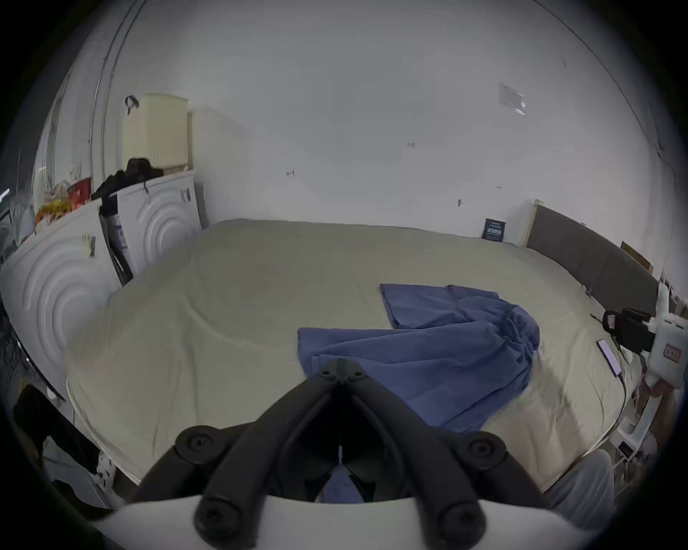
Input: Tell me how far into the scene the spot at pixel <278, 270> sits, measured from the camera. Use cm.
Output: 58.5
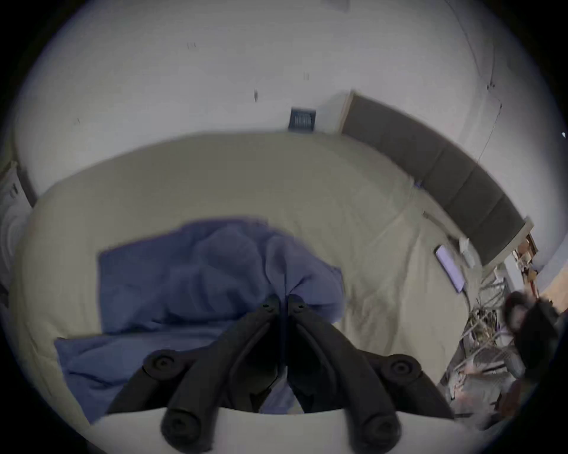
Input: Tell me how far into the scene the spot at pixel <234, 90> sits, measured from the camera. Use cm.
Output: 60.5
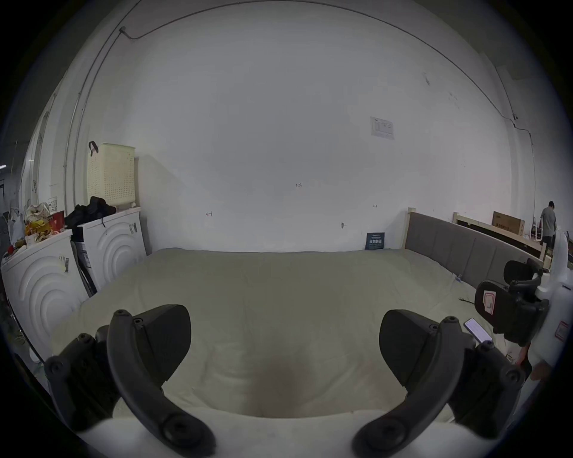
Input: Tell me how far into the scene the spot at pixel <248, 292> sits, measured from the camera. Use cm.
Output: 68.9
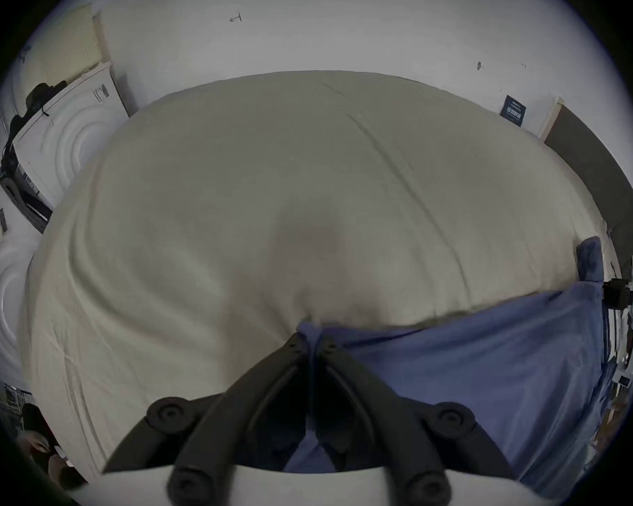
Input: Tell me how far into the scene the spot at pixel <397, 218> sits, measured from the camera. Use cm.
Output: 15.1
